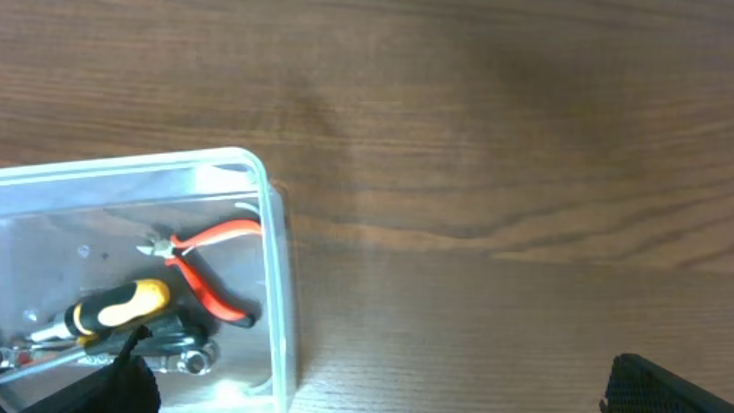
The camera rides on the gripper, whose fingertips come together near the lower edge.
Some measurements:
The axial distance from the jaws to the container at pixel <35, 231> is 0.262m.
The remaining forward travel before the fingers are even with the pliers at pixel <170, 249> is 0.250m.
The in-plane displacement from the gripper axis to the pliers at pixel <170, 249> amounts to 0.163m left and 0.101m down.
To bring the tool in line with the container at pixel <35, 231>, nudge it left.
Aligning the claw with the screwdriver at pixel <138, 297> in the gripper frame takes 0.168m left and 0.113m down.
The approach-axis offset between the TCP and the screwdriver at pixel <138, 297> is 0.202m.
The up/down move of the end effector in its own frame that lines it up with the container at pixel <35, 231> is 0.091m down.
